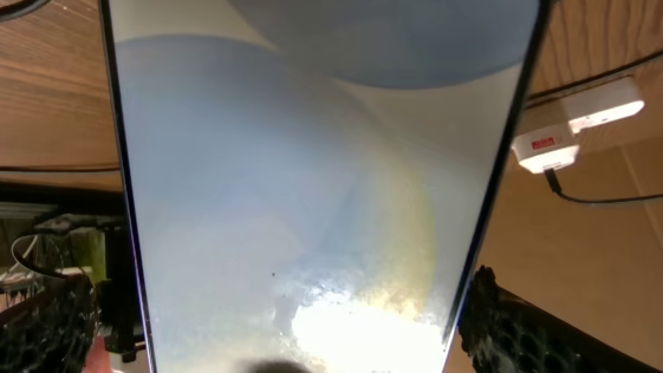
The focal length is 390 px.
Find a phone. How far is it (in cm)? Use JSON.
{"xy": [320, 67], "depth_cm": 7.2}
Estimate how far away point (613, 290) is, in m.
0.612
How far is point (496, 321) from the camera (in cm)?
8.4
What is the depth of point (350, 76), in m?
0.072
